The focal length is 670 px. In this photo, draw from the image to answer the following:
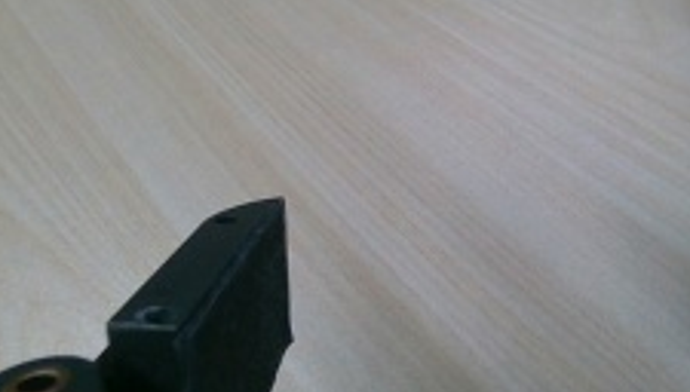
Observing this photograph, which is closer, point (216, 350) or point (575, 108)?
point (216, 350)

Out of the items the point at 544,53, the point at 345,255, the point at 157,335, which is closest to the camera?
the point at 157,335

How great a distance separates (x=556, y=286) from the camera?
141mm

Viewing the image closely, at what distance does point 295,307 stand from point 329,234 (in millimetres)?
20

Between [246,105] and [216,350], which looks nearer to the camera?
[216,350]

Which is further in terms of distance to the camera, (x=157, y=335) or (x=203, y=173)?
(x=203, y=173)

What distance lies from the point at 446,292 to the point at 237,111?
0.267 ft

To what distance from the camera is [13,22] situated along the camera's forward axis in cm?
23.4

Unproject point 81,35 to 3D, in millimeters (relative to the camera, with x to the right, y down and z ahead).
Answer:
(-82, -51, 223)

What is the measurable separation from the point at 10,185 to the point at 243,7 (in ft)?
0.28

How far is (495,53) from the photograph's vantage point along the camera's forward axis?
182 millimetres

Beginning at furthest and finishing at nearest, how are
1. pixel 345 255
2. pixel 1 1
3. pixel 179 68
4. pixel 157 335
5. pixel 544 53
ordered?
pixel 1 1
pixel 179 68
pixel 544 53
pixel 345 255
pixel 157 335

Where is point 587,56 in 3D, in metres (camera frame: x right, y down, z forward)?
(0.066, -0.038, 0.175)

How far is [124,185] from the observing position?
18.4 centimetres

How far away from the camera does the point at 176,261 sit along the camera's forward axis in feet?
0.27

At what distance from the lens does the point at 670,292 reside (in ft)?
0.44

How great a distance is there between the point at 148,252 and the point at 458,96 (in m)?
0.09

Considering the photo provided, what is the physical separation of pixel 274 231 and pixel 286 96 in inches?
4.04

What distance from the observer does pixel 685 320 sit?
0.429 ft

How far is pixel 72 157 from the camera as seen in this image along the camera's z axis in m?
0.19

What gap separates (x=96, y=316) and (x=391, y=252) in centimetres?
7.0

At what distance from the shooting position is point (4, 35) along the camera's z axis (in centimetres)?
23.0

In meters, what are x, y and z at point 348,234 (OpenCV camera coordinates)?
(0.001, 0.009, 0.161)
